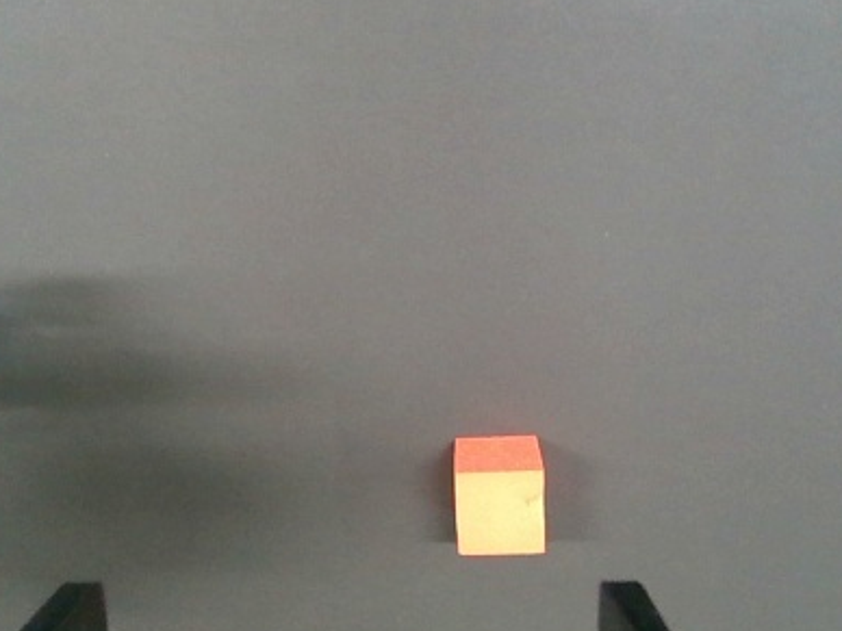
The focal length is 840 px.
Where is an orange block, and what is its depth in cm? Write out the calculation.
Pixel: (500, 495)
Edge pixels: (499, 436), (499, 556)
Apparent span = 556 - 436 = 120 px
True span: about 8.4 cm
Depth = focal length * true span / apparent span = 840 * 8.4 / 120 = 58.8 cm
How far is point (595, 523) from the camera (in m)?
0.63
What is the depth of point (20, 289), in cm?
62.1
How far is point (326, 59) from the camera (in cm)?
56.4
